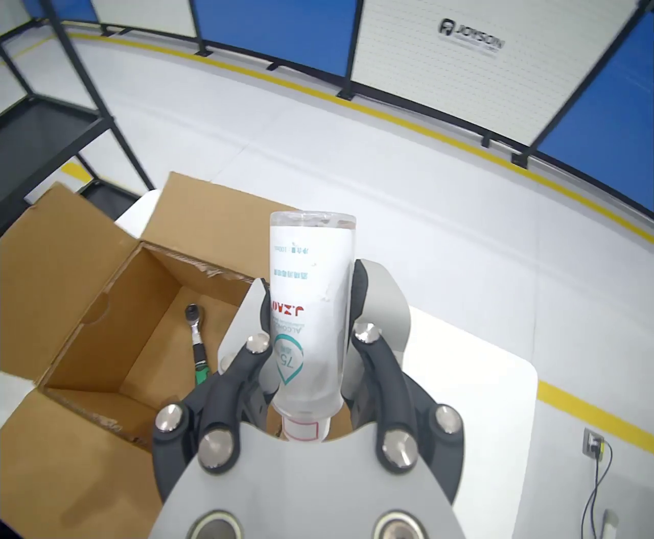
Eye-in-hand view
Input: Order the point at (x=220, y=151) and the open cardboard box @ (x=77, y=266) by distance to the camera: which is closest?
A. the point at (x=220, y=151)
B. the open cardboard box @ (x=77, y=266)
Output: B. the open cardboard box @ (x=77, y=266)
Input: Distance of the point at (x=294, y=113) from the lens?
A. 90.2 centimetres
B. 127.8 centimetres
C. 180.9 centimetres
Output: C. 180.9 centimetres
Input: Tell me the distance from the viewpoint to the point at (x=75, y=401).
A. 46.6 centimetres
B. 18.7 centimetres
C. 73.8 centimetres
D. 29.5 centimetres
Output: D. 29.5 centimetres
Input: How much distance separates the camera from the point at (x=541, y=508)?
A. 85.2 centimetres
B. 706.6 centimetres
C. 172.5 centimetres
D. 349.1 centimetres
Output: A. 85.2 centimetres
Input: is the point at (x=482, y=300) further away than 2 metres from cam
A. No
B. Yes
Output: A. No
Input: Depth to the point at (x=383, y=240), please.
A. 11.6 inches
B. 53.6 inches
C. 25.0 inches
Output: B. 53.6 inches
